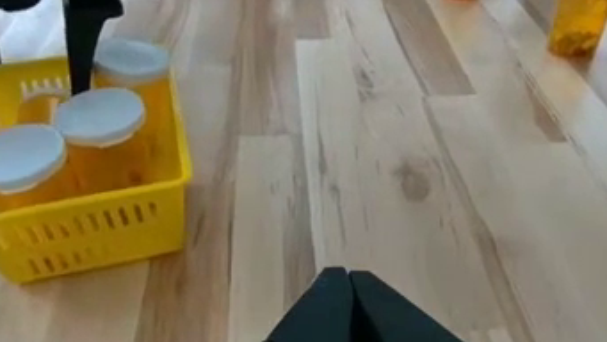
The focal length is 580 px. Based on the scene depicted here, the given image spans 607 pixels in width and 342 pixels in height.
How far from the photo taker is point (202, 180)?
359 millimetres

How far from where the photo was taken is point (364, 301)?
89mm

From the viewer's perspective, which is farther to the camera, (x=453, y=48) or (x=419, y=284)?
(x=453, y=48)

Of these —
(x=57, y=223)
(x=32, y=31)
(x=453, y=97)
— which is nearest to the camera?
(x=57, y=223)

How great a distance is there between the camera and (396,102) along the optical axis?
0.427 metres

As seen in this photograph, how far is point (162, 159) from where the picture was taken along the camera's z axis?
1.053 ft

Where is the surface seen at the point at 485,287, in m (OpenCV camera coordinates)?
(0.092, 0.059, 0.288)

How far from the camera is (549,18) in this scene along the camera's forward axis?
535mm

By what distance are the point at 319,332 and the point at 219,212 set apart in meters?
0.264

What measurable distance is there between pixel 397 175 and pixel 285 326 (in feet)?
0.948

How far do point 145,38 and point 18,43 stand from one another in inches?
4.43

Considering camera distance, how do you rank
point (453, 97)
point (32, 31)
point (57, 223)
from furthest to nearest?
point (32, 31), point (453, 97), point (57, 223)

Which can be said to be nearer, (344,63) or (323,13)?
(344,63)

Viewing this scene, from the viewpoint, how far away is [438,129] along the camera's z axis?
1.308 feet

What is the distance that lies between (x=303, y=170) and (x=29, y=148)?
0.160 m

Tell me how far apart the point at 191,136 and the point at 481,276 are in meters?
0.213

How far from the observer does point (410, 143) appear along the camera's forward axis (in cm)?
38.6

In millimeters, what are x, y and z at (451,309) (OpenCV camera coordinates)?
(72, 67, 277)

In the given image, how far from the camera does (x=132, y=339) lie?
267 millimetres

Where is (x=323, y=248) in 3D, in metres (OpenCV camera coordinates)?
(0.011, 0.042, 0.312)

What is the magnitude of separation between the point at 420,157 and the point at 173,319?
188 millimetres

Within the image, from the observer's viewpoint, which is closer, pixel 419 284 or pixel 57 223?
pixel 57 223

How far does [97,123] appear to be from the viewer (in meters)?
0.285
